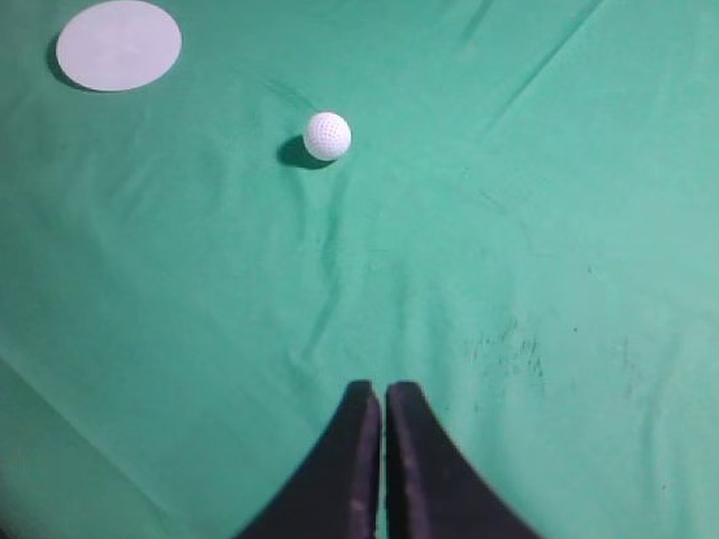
From where the picture was taken, the spot at [246, 435] is about four hundred thirty-four millimetres away.
Of the spot at [668, 409] and the spot at [620, 13], the one sitting further away is the spot at [620, 13].
The spot at [572, 18] lies at a distance from the spot at [620, 13] of about forty-nine millimetres.
The z-distance from the camera to the spot at [572, 18] is six hundred thirty-six millimetres.
The estimated distance from the spot at [293, 191] to the spot at [70, 424] is two hundred thirty-eight millimetres.
